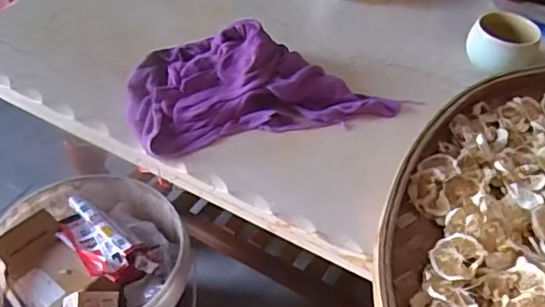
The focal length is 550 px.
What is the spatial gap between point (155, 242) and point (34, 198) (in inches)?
8.72

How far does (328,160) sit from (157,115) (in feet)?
0.662

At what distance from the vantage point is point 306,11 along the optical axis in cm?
84.0

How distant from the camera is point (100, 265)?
29.38 inches

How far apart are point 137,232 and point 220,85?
0.940 feet

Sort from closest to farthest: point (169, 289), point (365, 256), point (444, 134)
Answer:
point (365, 256), point (444, 134), point (169, 289)

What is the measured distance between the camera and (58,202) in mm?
884

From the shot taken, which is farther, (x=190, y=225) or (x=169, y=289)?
(x=190, y=225)

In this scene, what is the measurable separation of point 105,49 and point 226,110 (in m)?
0.230

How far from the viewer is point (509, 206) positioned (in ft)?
1.687

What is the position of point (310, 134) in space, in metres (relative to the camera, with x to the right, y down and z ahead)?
(0.044, -0.022, 0.633)

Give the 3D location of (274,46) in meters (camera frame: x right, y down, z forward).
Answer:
(0.003, -0.132, 0.682)

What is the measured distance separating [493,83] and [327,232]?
290 mm

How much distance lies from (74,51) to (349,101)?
0.385 metres

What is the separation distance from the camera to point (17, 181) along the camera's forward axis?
129.6 centimetres

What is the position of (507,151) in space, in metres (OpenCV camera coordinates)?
(0.250, -0.002, 0.589)

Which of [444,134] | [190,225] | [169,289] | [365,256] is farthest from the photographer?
[190,225]

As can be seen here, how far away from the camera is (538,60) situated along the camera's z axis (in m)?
0.711

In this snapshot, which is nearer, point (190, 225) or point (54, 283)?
point (54, 283)

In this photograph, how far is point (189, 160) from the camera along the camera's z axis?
1.953 ft

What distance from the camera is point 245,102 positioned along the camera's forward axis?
642 millimetres

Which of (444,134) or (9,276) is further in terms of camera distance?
(9,276)

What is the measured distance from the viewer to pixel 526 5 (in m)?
0.774
